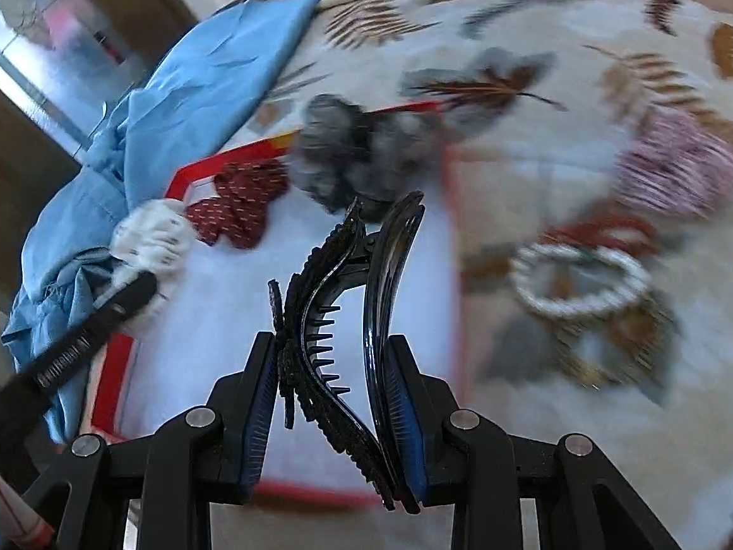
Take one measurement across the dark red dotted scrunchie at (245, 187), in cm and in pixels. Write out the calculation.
True size ≈ 8.8 cm
Edges: (206, 242), (279, 162)
Size in the image = √((279 - 206)² + (242 - 162)²) = 108 px
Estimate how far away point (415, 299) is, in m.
0.22
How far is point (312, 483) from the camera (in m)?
0.18
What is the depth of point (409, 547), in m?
0.14
